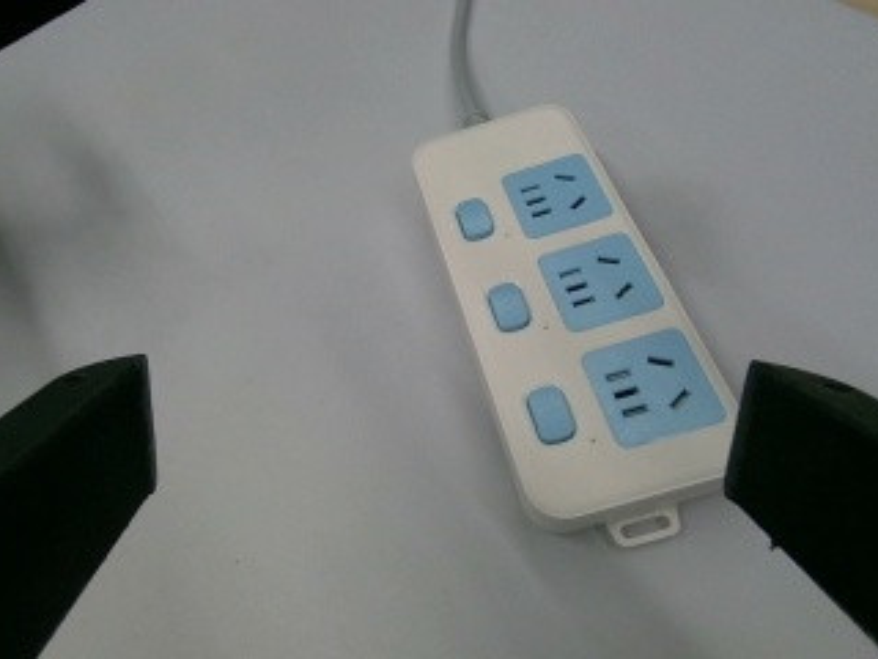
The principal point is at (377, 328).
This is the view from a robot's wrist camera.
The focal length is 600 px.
In the camera's frame, with x right, y up, z backward, what is the (x, y, z) position of the power strip in centimeters?
Answer:
7.4, -2.2, -19.0
What are the camera-frame x, y, z coordinates of the small blue button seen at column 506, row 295, in centimeters? The axes are x right, y up, z backward.
Answer:
4.6, 1.2, -21.4
Can you work out the 3D position of the small blue switch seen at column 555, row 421 relative to the camera? Please use x right, y up, z backward and give the numbers in centimeters.
Answer:
5.6, -2.9, -18.9
